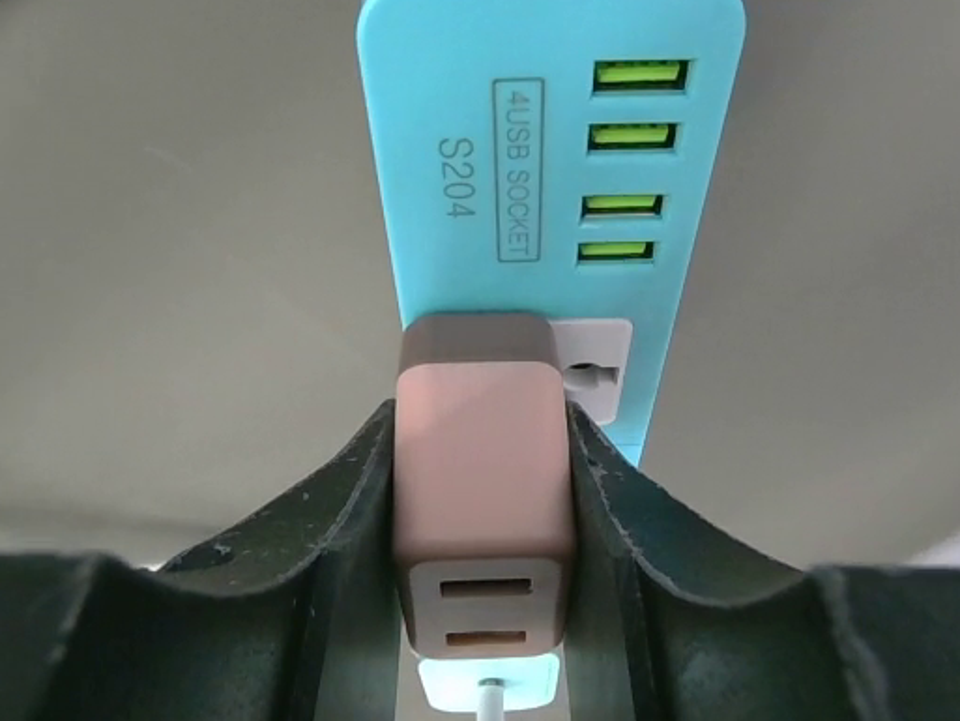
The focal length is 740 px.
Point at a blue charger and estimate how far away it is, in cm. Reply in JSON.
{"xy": [551, 25], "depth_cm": 9.0}
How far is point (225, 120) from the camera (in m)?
0.190
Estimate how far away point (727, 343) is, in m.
0.231
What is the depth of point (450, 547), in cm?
10.2
